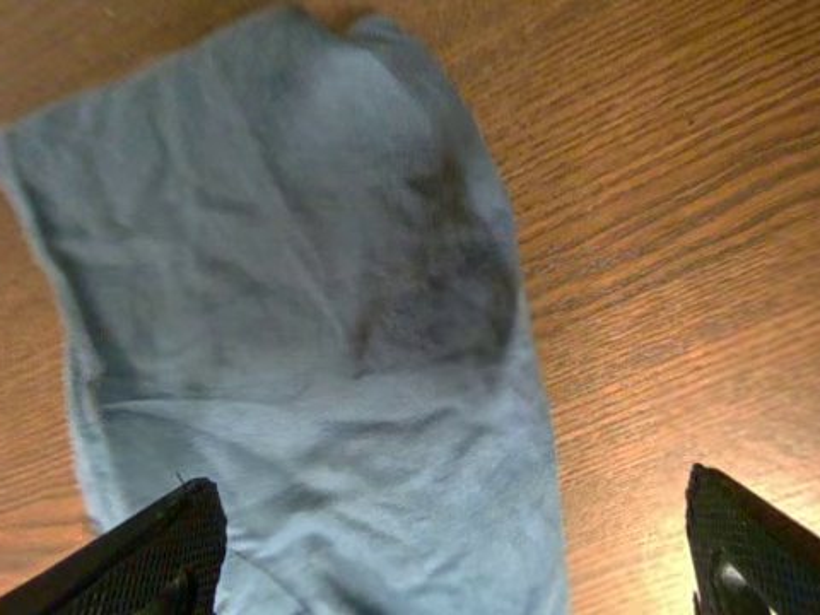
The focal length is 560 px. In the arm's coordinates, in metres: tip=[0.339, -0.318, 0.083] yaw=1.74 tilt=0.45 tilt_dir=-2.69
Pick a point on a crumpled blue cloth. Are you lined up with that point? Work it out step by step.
Crumpled blue cloth: pixel (318, 308)
Going straight down, the gripper lands at: (468, 413)
Offset right in the picture ~ -0.051 m
Offset up in the picture ~ 0.034 m
Picture right, in the arm's axes = (cos(yaw), sin(yaw)) = (cos(1.74), sin(1.74)) = (-0.168, 0.986)
Picture up, in the arm's axes = (-sin(yaw), cos(yaw)) = (-0.986, -0.168)
Move = offset right * picture right + offset up * picture up = -0.051 * (-0.168, 0.986) + 0.034 * (-0.986, -0.168) = (-0.025, -0.056) m
Goal = tip + move = (0.339, -0.318) + (-0.025, -0.056) = (0.314, -0.374) m
Length of the move = sqrt((-0.025)**2 + (-0.056)**2) = 0.061 m
Lined up (within 0.02 m)? 0.061 >= 0.02, so no
